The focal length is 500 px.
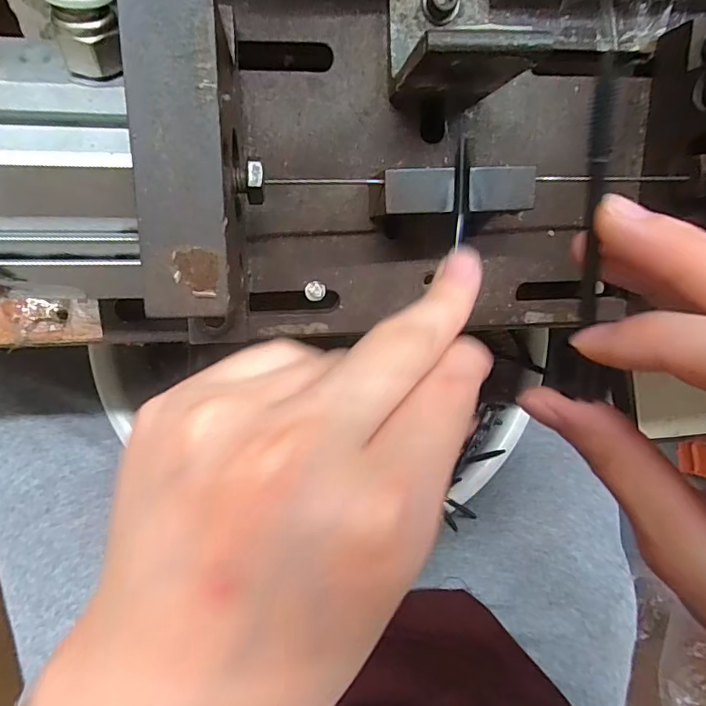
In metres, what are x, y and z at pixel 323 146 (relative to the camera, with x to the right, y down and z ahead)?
(-0.011, -0.075, 0.180)

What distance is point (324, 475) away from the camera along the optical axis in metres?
0.09

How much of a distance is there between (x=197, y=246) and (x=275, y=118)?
0.276 ft

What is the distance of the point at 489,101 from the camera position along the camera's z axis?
184mm

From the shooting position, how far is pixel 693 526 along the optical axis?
5.03 inches

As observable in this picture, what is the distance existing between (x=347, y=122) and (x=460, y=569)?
12.12 inches

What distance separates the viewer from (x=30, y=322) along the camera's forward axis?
7.87 inches

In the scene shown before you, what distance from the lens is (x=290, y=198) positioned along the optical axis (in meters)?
0.18

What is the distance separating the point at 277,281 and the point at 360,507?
120 millimetres

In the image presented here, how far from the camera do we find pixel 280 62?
0.567 ft

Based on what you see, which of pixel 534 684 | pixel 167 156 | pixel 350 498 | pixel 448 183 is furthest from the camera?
pixel 534 684

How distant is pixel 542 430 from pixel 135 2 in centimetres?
40.0

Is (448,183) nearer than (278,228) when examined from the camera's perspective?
Yes

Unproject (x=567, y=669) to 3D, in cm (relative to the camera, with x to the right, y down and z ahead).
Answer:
(14.0, 20.8, 32.6)

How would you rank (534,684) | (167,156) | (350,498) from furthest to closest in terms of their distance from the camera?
(534,684)
(167,156)
(350,498)

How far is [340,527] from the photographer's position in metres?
0.08

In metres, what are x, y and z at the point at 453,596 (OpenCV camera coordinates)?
(0.068, 0.164, 0.335)

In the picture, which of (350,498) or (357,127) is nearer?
(350,498)

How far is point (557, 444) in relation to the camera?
407 millimetres

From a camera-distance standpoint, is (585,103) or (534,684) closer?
(585,103)

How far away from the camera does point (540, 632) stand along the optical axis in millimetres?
329

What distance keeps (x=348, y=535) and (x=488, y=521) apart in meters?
0.32
